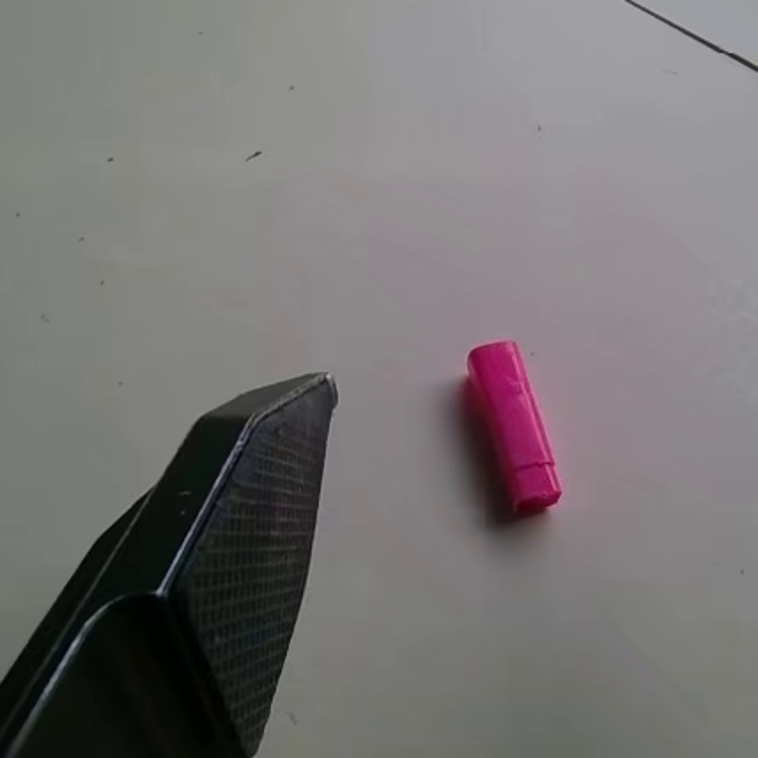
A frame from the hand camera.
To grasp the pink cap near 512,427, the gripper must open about 1 cm.
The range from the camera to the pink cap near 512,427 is 14 cm.
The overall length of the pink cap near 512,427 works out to 4 cm.
